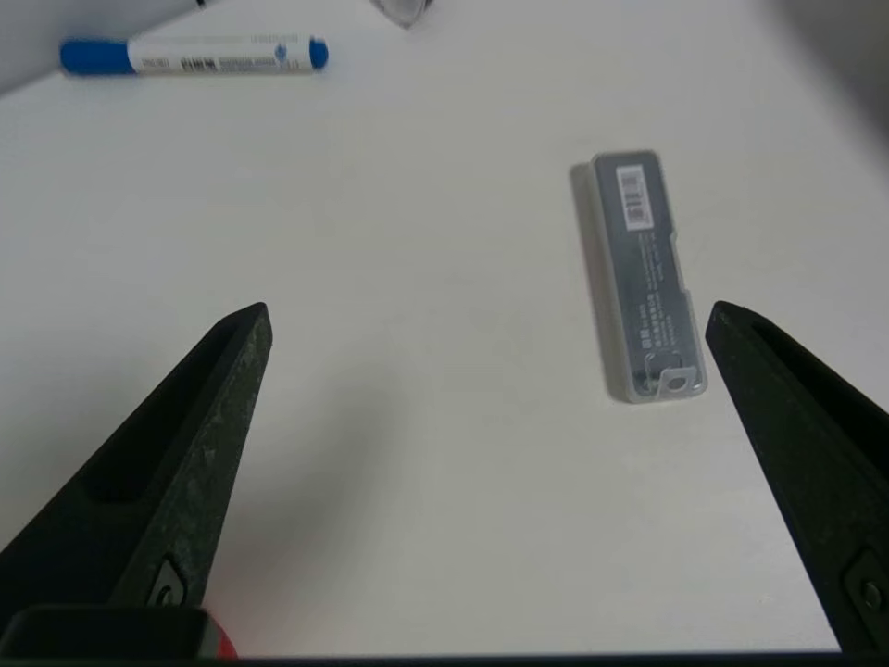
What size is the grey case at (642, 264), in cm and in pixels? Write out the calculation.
Physical span ≈ 12.4 cm
Endpoints: (621, 153), (669, 398)
Span in pixels = √((669 - 621)² + (398 - 153)²) = 250 px
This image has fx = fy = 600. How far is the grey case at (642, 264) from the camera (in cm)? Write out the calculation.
Distance from the camera = focal length · physical span / span in pixels = 600 · 12.4 / 250 = 29.8 cm
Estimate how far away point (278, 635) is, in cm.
27.4
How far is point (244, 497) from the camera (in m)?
0.29
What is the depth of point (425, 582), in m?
0.28
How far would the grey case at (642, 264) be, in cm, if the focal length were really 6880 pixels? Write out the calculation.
Distance from the camera = focal length · physical span / span in pixels = 6880 · 12.4 / 250 = 341.2 cm
